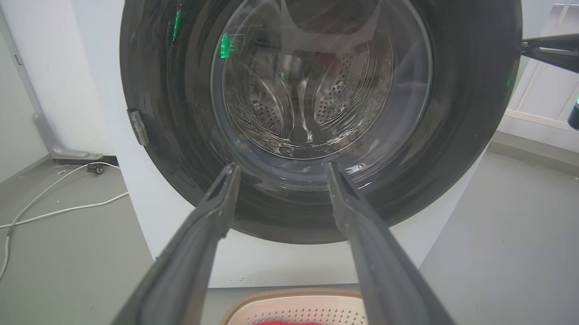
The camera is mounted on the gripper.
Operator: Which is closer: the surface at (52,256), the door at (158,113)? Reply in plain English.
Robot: Depth-wise, of the surface at (52,256) and the door at (158,113), the nearer is the door at (158,113).
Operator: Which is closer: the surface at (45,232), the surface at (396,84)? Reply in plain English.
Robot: Depth-wise, of the surface at (45,232) and the surface at (396,84), the nearer is the surface at (396,84).
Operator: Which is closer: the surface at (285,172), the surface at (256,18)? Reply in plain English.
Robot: Depth-wise, of the surface at (285,172) and the surface at (256,18), the nearer is the surface at (256,18).
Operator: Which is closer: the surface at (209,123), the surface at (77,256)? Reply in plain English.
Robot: Depth-wise, of the surface at (209,123) and the surface at (77,256), the nearer is the surface at (209,123).
